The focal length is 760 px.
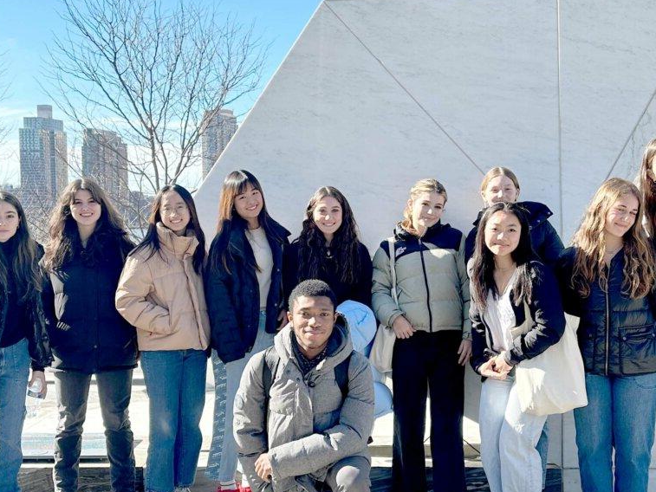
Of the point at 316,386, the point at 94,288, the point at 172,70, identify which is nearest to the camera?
the point at 316,386

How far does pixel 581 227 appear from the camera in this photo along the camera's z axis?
368 cm

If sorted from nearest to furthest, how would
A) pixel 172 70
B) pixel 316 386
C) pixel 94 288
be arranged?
pixel 316 386 → pixel 94 288 → pixel 172 70

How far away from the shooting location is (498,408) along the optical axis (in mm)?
3800

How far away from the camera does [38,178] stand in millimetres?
14291

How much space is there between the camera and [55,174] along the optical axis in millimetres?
13943

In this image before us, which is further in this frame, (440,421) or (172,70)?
(172,70)

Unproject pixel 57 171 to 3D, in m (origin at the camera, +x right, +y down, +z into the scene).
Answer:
(-4.78, -1.31, 13.82)

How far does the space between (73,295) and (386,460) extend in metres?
2.03

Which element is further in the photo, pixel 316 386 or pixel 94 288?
pixel 94 288

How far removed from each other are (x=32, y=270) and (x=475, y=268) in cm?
226

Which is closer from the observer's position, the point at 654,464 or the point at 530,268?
the point at 530,268

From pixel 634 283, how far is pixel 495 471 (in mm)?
1168

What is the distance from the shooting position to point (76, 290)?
13.4 ft

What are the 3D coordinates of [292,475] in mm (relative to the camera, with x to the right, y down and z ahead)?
(-158, 1020, 3383)

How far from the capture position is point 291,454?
3.36 metres

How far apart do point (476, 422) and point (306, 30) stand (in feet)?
9.03

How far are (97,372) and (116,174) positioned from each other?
29.0 feet

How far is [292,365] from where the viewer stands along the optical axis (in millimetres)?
3443

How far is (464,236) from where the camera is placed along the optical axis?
436 cm

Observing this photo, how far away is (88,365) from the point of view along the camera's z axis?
13.3ft

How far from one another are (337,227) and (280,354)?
3.10 ft

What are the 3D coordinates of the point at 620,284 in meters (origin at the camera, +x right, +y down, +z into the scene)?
(1.38, 0.18, 3.54)
